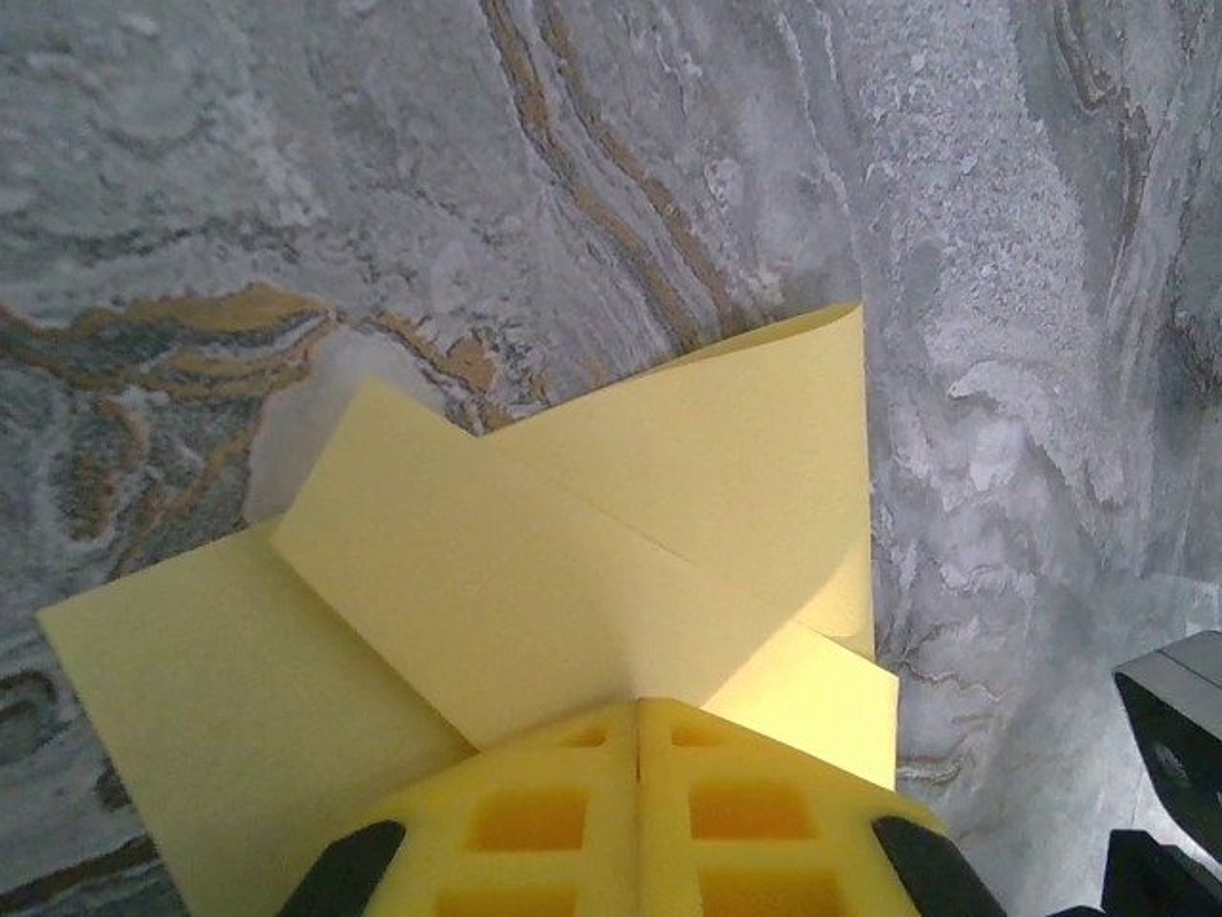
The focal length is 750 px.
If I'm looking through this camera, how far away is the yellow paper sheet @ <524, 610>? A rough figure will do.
8 centimeters.
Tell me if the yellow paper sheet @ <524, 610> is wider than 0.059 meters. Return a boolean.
False
